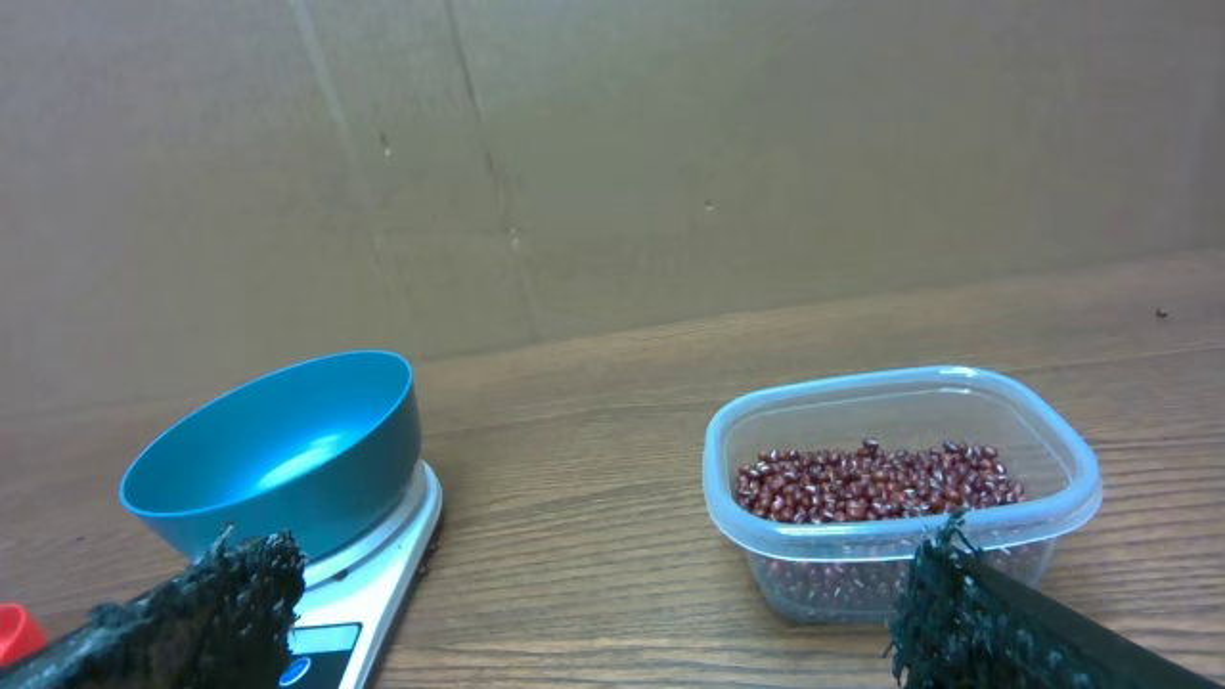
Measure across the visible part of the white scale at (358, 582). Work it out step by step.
Real size ≈ 5.2 cm
Edges: (323, 559), (403, 599)
Size in pixels = √((403 - 323)² + (599 - 559)²) = 89 px
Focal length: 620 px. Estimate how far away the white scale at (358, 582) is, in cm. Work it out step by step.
Distance from the camera = focal length × real size / size in pixels = 620 × 5.2 / 89 = 36.2 cm
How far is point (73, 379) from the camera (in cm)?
75.5
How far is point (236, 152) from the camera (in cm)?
60.2
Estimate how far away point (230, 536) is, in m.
0.308
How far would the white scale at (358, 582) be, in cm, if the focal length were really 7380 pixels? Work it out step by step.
Distance from the camera = focal length × real size / size in pixels = 7380 × 5.2 / 89 = 431.2 cm
